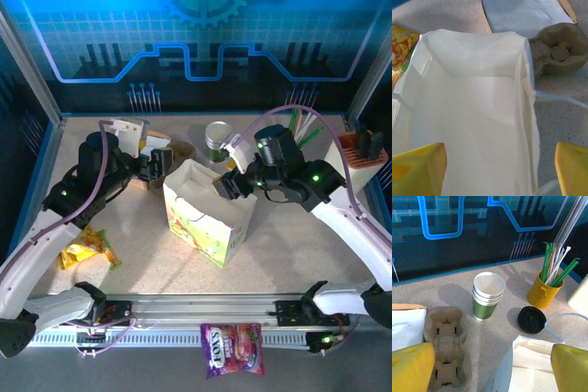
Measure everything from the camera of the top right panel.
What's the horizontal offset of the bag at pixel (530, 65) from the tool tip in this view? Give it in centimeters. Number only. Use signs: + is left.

-2.8

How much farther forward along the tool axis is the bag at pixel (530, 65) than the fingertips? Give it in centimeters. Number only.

9.3

